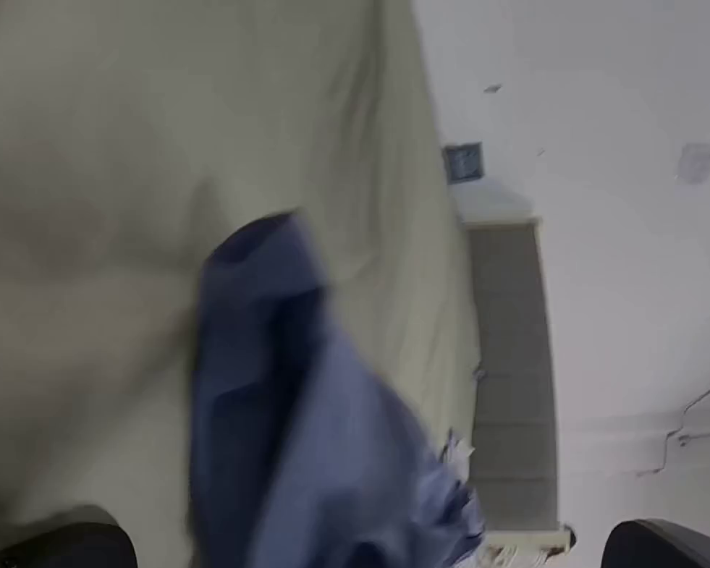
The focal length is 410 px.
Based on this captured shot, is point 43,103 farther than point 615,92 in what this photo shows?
No

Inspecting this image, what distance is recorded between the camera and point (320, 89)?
15.7cm

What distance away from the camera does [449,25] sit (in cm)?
41.7

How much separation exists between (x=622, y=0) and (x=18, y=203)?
56.5cm

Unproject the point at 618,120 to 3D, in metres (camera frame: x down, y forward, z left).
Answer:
(-0.251, 0.496, -0.380)

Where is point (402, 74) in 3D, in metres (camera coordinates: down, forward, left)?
(-0.165, 0.296, -0.035)

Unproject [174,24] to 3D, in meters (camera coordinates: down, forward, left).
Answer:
(-0.063, 0.082, 0.043)

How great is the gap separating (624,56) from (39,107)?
593 mm

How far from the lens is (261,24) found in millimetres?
116

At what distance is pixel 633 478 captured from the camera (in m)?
2.109

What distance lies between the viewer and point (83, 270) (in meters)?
0.065

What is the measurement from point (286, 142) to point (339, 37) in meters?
0.084

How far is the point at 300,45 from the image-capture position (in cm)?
14.0

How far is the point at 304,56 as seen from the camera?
0.143m

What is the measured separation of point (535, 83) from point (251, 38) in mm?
488

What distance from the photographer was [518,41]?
42.3 centimetres

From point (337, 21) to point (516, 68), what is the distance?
0.386 metres

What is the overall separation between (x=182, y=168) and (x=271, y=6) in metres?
0.076

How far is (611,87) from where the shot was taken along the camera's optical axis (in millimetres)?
451

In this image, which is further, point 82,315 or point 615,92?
point 615,92
